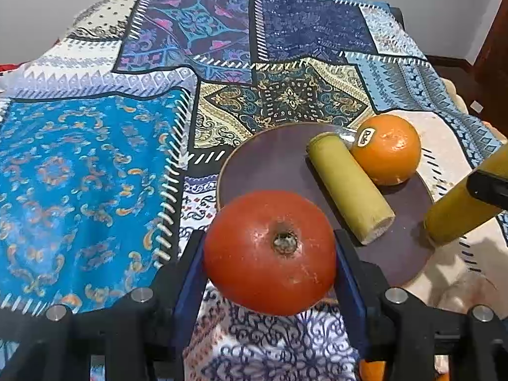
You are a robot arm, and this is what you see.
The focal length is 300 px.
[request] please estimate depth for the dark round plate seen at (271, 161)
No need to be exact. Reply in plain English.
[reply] From where the picture was taken, the dark round plate seen at (271, 161) is about 28 centimetres away.
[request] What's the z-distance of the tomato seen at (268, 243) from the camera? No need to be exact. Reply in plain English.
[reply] The tomato seen at (268, 243) lies at roughly 9 centimetres from the camera.
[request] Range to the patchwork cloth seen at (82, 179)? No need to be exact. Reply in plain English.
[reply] The range from the camera to the patchwork cloth seen at (82, 179) is 22 centimetres.
